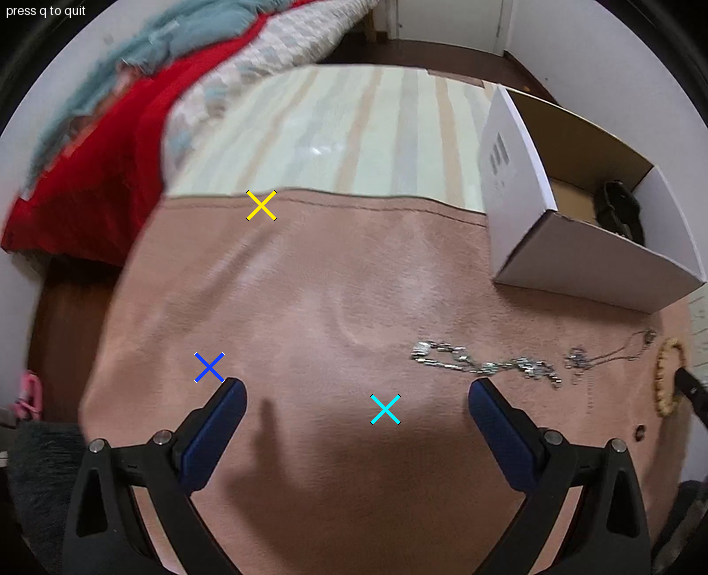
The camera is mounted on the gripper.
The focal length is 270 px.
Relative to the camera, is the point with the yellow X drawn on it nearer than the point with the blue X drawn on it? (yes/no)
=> no
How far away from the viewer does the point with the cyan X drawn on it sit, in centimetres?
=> approx. 12.7 cm
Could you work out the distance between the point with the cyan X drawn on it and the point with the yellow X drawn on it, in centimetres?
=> approx. 15.5 cm
